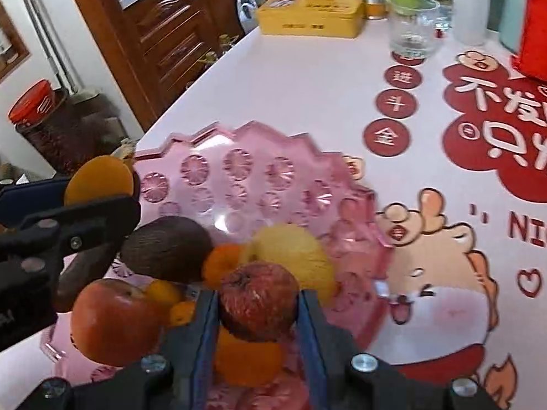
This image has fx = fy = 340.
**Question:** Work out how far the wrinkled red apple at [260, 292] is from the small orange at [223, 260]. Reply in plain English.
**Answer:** Approximately 15 cm.

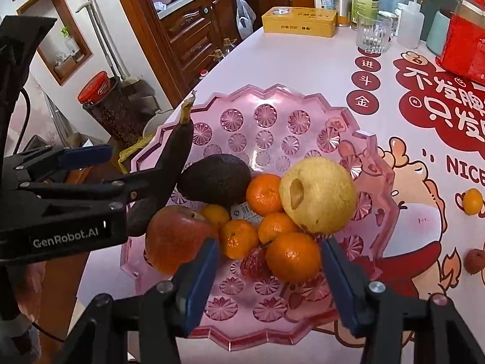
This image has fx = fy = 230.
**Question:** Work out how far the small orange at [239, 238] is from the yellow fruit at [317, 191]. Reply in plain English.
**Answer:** Approximately 9 cm.

